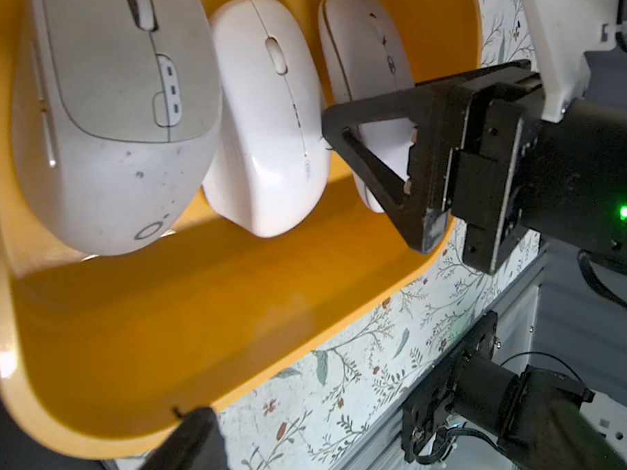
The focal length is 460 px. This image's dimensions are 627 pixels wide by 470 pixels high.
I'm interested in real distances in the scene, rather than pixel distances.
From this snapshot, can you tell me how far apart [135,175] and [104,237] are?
0.025 meters

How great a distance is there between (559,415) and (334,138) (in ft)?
0.484

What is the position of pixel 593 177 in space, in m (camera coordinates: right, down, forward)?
(0.100, -0.019, 0.152)

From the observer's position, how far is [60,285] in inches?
7.27

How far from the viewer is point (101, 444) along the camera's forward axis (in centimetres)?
14.9

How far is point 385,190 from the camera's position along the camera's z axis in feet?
0.629

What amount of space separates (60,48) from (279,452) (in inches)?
10.60

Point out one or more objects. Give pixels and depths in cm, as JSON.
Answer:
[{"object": "storage box", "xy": [144, 325], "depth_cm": 19.3}, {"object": "larger off-white mouse", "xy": [115, 90], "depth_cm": 14.0}]

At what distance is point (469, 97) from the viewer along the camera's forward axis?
0.490 ft

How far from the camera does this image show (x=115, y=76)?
0.453 ft

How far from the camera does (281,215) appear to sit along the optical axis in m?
0.219

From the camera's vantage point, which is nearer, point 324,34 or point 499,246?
point 499,246

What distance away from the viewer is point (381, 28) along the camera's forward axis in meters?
0.234

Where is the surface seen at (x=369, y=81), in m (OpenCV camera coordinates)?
(0.029, -0.073, 0.224)

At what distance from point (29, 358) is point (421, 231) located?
127 mm

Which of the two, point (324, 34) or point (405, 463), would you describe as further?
point (405, 463)

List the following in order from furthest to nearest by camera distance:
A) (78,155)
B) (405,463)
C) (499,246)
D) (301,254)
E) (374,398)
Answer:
(405,463)
(374,398)
(301,254)
(499,246)
(78,155)

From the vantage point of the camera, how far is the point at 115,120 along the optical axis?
143 mm
